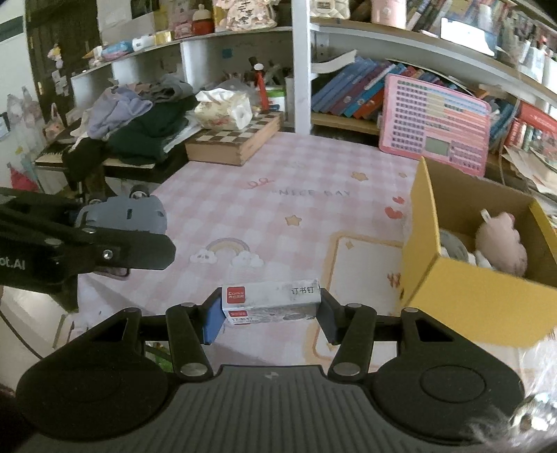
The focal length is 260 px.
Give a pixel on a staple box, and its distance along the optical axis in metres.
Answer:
(272, 299), 0.124 metres

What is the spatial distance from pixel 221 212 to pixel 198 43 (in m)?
0.720

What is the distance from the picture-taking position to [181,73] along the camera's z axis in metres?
0.816

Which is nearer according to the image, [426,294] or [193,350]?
[193,350]

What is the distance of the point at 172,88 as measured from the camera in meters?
0.613

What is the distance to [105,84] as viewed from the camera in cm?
101.1

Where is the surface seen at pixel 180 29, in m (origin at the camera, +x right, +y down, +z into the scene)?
(-0.298, -0.679, 0.640)

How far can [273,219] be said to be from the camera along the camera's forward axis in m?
0.415

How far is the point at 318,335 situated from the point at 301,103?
1.935 feet

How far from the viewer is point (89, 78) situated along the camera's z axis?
94.7 cm

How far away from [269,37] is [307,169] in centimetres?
63.0

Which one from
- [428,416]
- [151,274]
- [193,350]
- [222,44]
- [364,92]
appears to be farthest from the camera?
[222,44]

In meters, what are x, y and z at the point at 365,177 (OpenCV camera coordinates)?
(0.202, -0.113, 0.507)

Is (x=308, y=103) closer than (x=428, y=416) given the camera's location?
No

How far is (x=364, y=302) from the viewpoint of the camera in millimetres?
291

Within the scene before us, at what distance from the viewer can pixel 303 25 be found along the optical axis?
1.588 feet

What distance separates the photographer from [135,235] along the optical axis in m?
0.118

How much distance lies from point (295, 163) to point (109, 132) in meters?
0.553
